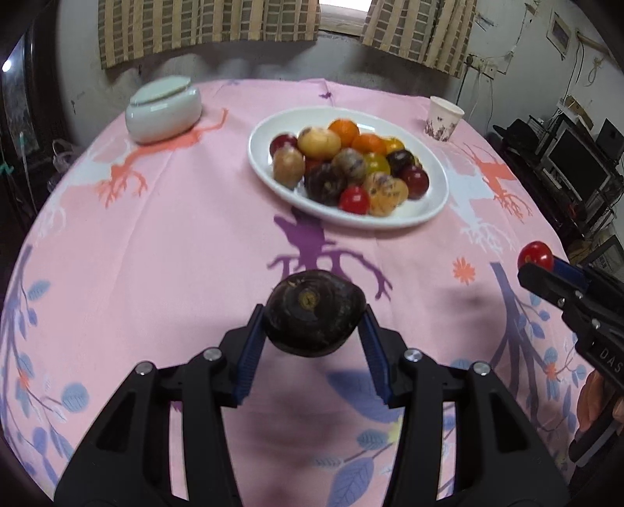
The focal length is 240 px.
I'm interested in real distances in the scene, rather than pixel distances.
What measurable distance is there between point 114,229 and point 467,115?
56.47 inches

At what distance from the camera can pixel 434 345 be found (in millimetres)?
177

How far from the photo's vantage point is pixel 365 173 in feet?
0.74

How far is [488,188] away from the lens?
0.32m

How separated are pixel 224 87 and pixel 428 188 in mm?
473

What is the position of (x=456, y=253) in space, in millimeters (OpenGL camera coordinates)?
(167, -7, -240)

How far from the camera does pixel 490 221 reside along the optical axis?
0.919 ft

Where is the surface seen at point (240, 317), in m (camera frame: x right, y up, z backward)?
(-0.055, -0.054, -0.174)

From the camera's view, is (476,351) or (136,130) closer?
(476,351)

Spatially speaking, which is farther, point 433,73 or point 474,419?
point 433,73

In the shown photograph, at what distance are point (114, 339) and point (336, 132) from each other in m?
0.33

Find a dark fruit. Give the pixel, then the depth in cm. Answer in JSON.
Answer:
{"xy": [314, 314], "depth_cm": 10.3}

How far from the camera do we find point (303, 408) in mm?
141

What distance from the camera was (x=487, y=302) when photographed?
0.674 ft

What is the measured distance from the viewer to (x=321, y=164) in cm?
22.0

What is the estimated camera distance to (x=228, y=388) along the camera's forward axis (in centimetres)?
6.4

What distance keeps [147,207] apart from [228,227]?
0.11m

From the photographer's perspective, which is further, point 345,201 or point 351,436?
point 345,201
